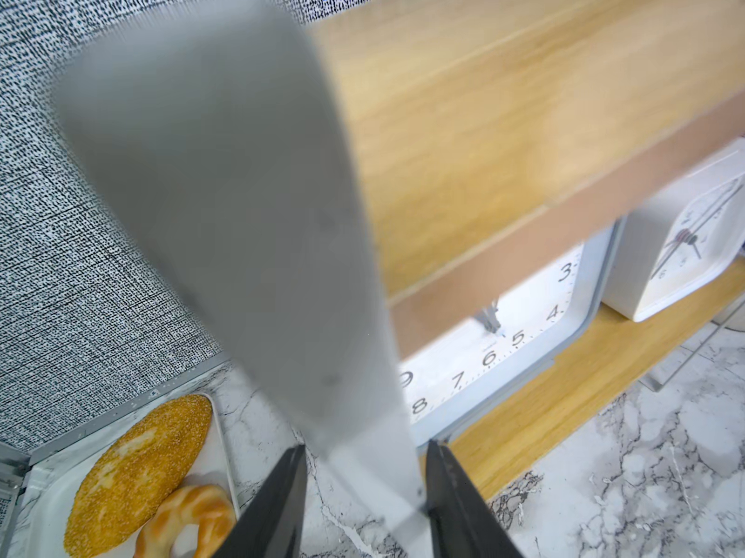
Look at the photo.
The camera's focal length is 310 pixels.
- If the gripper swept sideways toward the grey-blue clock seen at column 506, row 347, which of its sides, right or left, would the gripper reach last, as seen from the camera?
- Right
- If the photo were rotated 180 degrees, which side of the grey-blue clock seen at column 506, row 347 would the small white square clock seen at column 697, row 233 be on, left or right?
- Left
